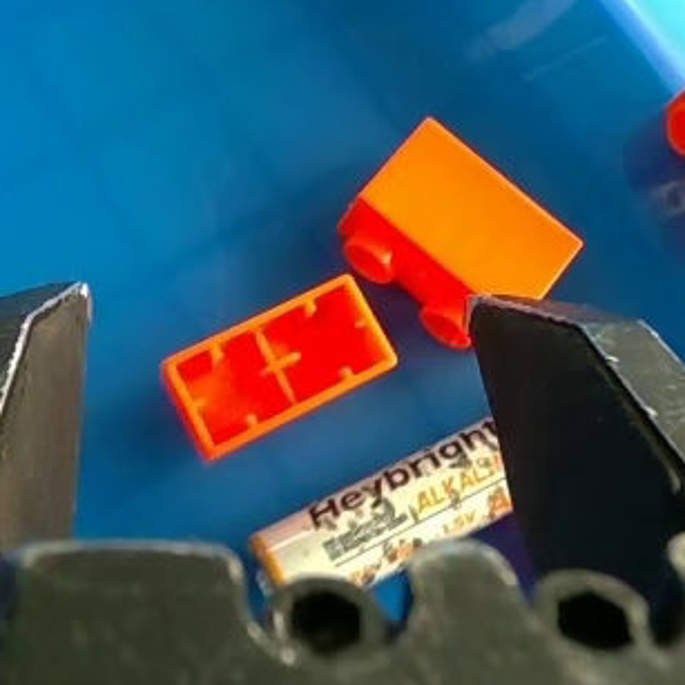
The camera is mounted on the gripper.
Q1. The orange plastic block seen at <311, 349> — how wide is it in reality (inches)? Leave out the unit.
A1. 0.7

